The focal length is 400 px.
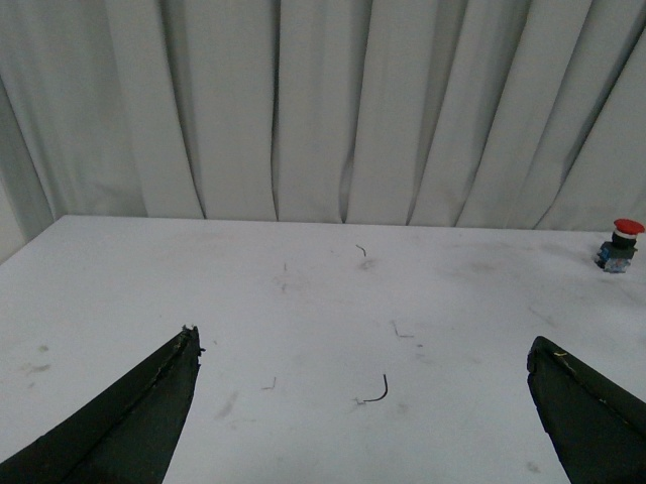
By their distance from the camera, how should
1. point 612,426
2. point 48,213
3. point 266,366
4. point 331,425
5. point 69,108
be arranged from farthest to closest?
point 48,213 → point 69,108 → point 266,366 → point 331,425 → point 612,426

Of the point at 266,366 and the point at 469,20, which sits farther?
the point at 469,20

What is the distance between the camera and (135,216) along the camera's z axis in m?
0.697

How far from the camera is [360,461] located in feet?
1.107

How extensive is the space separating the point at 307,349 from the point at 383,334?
0.303 feet

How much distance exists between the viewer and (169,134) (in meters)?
0.583

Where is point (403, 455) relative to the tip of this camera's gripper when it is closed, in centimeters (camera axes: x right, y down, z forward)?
(6.0, 15.7, 24.2)

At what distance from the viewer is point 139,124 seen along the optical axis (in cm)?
57.2

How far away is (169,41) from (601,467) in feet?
1.966

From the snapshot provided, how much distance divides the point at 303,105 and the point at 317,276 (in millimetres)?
240

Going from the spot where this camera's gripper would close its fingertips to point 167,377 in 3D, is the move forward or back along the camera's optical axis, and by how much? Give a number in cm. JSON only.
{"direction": "back", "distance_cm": 2.0}

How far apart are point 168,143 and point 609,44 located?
614mm

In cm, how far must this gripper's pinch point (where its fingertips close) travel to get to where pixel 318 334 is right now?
37.5

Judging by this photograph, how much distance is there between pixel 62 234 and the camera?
639mm

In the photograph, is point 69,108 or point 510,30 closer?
point 510,30

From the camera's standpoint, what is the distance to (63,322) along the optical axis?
470mm

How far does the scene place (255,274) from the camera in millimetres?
565

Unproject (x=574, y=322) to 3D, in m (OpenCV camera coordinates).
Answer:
(0.319, 0.095, 0.506)

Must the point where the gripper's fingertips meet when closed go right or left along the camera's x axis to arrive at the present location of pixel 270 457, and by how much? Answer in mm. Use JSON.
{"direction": "left", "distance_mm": 54}

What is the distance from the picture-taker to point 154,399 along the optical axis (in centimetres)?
7.8

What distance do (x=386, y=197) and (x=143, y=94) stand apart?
15.28 inches

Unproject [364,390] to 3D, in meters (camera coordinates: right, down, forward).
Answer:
(0.041, 0.143, 0.400)

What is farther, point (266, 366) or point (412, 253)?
point (412, 253)

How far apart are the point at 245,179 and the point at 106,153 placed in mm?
217

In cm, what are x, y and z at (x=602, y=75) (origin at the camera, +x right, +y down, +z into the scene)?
(37.8, -23.5, 54.2)

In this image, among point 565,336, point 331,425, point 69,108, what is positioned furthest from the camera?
point 69,108

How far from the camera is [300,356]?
437mm
